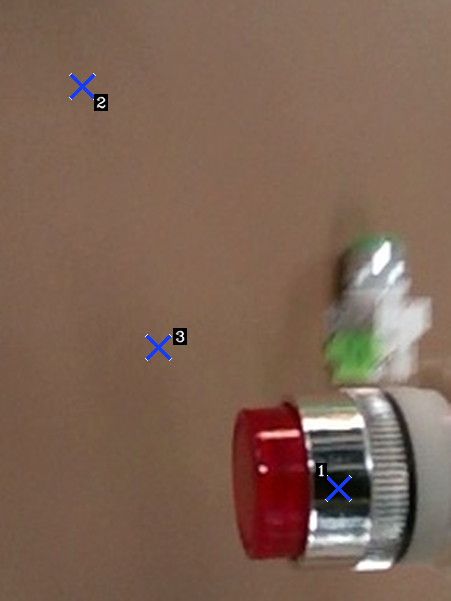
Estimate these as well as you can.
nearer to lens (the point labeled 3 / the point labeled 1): The point labeled 1
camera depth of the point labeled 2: 0.359 m
